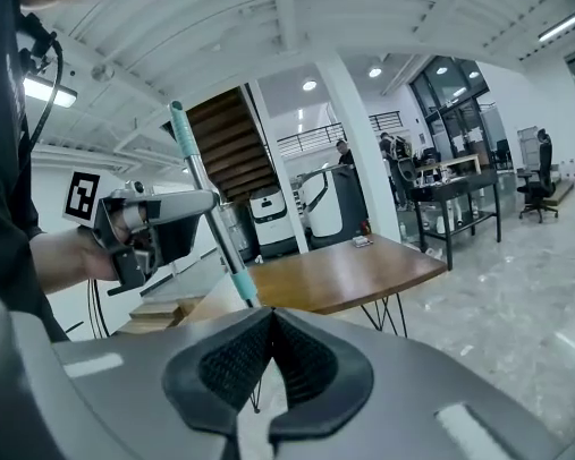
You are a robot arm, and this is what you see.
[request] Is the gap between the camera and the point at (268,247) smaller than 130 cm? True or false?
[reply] False
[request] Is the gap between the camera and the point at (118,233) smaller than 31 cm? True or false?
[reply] True
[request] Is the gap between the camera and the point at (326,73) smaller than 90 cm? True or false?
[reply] False
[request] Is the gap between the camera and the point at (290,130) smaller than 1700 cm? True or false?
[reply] True
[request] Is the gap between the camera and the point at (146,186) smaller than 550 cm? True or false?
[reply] True
